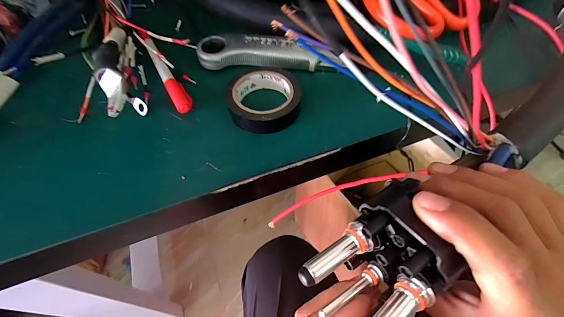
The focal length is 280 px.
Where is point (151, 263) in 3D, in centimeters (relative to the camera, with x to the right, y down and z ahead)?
(-36.7, 29.6, 80.2)

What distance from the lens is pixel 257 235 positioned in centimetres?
105.8

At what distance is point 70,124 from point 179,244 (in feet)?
2.80

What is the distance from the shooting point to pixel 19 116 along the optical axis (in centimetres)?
25.5

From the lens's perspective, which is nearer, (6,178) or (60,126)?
(6,178)

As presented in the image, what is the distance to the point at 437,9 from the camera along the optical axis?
266mm

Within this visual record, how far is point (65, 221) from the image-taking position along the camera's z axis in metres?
0.23

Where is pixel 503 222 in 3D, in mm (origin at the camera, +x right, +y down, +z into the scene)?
(108, 31, 139)

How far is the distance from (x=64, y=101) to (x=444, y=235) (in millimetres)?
324

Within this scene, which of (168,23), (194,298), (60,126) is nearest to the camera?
(60,126)

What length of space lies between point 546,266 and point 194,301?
38.70 inches

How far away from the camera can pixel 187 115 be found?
0.836 feet

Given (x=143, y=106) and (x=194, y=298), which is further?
(x=194, y=298)

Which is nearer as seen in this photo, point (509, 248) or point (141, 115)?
point (509, 248)

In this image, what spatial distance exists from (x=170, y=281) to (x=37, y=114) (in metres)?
0.84

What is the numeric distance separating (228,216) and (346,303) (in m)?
0.95

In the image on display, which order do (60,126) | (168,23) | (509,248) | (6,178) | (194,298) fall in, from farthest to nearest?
(194,298), (168,23), (60,126), (6,178), (509,248)

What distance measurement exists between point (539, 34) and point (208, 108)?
0.33 m

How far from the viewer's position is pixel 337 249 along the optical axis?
0.523ft

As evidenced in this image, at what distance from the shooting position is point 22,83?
266mm

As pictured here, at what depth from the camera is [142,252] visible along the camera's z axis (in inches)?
32.06

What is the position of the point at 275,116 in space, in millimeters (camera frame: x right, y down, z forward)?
(-5, -34, 231)

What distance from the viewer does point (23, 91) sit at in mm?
264
